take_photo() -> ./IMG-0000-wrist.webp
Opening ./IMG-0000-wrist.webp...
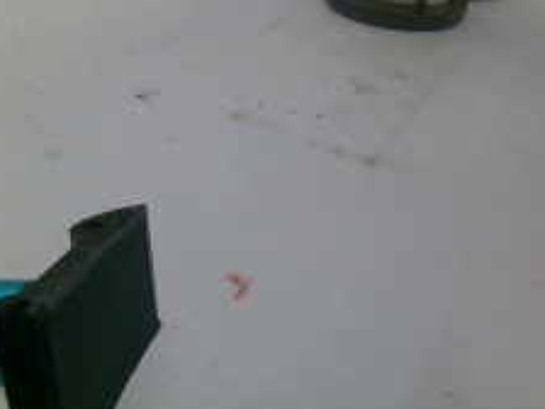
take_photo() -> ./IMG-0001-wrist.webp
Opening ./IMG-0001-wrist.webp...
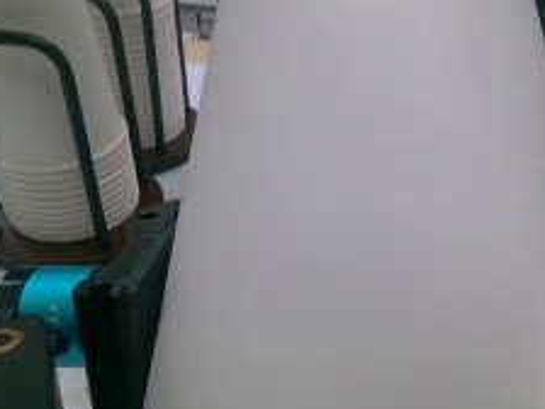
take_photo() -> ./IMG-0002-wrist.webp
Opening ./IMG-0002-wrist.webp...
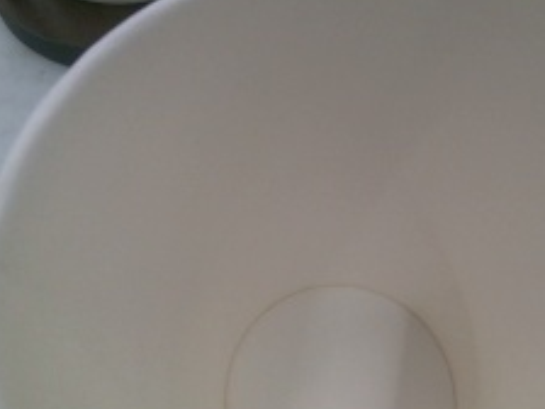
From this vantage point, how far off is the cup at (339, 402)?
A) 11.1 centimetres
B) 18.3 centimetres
A
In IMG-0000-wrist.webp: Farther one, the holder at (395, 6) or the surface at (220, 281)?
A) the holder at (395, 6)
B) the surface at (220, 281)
A
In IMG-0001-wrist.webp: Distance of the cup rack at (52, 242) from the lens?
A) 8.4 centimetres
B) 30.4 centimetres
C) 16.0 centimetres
B
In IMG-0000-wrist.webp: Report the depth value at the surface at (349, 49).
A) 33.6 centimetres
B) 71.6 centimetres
A
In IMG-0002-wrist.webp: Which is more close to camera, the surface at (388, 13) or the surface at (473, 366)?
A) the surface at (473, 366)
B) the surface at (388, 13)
B
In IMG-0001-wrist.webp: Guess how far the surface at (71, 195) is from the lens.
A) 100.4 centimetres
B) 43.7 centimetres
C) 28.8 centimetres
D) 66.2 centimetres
C
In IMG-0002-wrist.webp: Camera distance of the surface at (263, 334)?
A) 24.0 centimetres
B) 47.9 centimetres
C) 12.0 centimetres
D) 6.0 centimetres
C
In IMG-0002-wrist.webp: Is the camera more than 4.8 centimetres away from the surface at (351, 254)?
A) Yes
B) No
A
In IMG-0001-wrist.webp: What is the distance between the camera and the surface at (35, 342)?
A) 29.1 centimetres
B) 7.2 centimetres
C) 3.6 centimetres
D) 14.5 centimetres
B
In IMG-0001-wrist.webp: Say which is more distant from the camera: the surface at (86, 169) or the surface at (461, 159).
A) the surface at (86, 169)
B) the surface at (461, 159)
A
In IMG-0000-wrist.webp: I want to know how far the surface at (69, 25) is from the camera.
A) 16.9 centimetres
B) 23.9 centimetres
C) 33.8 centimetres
C
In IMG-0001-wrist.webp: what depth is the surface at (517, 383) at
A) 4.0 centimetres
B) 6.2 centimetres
B
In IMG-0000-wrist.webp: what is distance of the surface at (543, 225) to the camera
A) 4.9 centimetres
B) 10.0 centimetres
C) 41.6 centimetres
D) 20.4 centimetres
D
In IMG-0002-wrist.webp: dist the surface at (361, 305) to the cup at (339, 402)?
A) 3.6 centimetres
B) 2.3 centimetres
B
